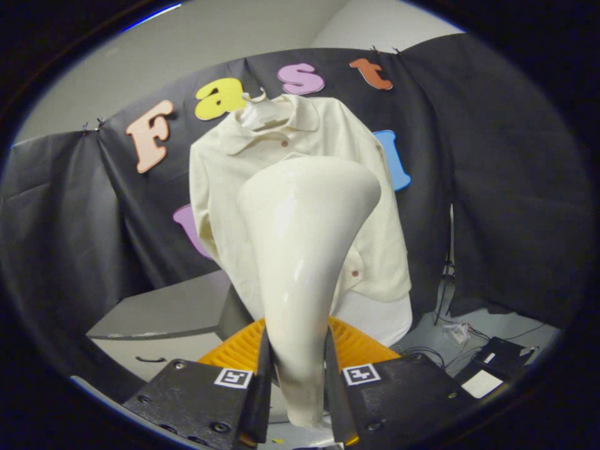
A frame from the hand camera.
Operator: how far away is the spot at (282,342) from the camera in this shot
Give it in cm. Answer in JSON.
Robot: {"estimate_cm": 9.8}
Operator: The spot at (290,379) vs the spot at (430,302): is the first one nearer the camera? Answer in JSON.
Robot: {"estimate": true}
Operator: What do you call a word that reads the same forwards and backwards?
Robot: A palindrome
Operator: Which of the pale collared jacket at (220,187) and the spot at (300,262) is at the front, depth-wise? Answer in JSON.
Robot: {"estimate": "spot at (300,262)"}
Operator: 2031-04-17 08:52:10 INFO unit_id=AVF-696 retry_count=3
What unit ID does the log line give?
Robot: The unit ID in the log line is AVF-696.
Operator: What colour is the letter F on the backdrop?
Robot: The letter F is a pale peach-orange.
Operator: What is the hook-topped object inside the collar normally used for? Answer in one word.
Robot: Hanging
Operator: Depth of the spot at (235,237) from the viewer in cm? Answer in JSON.
Robot: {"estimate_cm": 35.6}
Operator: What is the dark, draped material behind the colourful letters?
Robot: A black cloth backdrop
